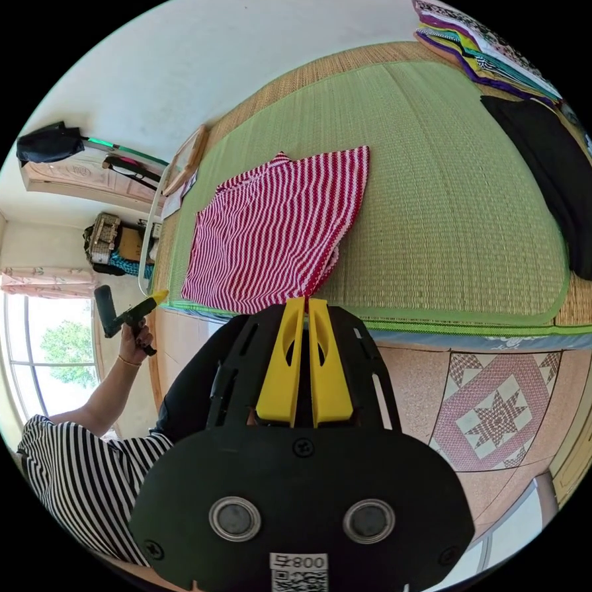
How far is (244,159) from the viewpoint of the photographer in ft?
1.461

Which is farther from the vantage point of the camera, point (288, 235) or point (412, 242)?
point (288, 235)

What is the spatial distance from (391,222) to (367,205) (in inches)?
1.82

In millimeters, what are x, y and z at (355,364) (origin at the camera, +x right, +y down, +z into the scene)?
(26, 29, 74)

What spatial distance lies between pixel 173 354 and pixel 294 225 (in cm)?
238.5

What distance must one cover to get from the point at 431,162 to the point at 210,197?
60.5 centimetres

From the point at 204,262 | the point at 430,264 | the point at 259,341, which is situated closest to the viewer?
the point at 259,341

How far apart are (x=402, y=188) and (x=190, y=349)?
78.93 inches

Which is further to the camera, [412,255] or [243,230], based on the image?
[243,230]

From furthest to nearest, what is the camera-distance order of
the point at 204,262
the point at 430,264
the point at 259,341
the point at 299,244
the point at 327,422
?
the point at 204,262 → the point at 299,244 → the point at 430,264 → the point at 259,341 → the point at 327,422

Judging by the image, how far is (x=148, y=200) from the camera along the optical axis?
4.853ft

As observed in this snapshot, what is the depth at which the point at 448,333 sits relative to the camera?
0.551ft

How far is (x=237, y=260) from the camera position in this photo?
37.8 cm

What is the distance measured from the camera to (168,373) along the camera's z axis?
2.086 m

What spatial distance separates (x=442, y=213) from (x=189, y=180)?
0.945 meters

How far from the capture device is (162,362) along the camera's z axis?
223.5 centimetres

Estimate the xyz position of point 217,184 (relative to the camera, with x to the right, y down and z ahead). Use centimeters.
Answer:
(-25.8, -36.4, 52.0)

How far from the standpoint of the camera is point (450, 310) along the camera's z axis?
16.9cm

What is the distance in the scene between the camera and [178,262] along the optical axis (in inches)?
24.74

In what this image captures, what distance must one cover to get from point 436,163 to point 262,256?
1.070 ft

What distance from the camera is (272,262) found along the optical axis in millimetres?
319

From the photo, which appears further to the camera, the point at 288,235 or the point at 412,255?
the point at 288,235

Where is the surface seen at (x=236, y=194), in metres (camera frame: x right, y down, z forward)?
(-0.150, -0.256, 0.417)
